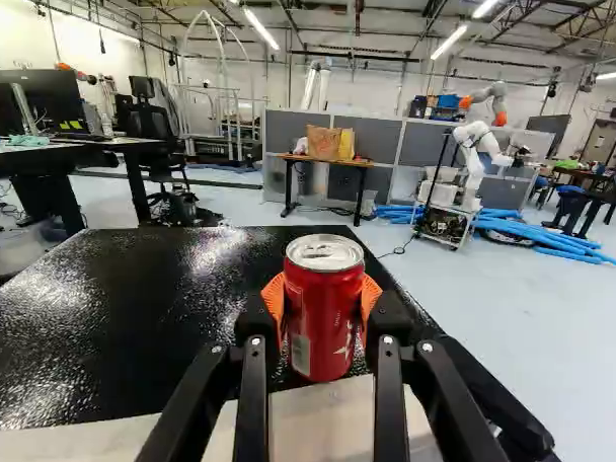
Query: depth of the spot at pixel (443, 84)
A. 6.20 m
B. 4.15 m
Result: A. 6.20 m
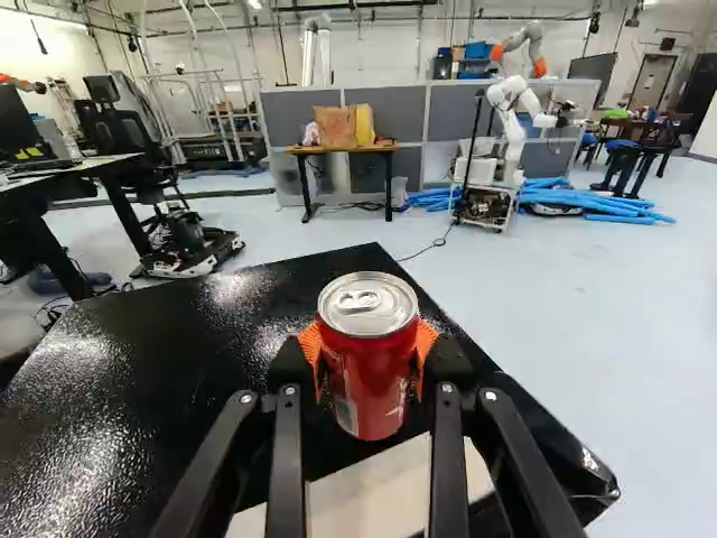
Query: depth of the spot at pixel (422, 476)
A. 0.18 m
B. 0.55 m
C. 0.38 m
D. 0.26 m
Result: A. 0.18 m
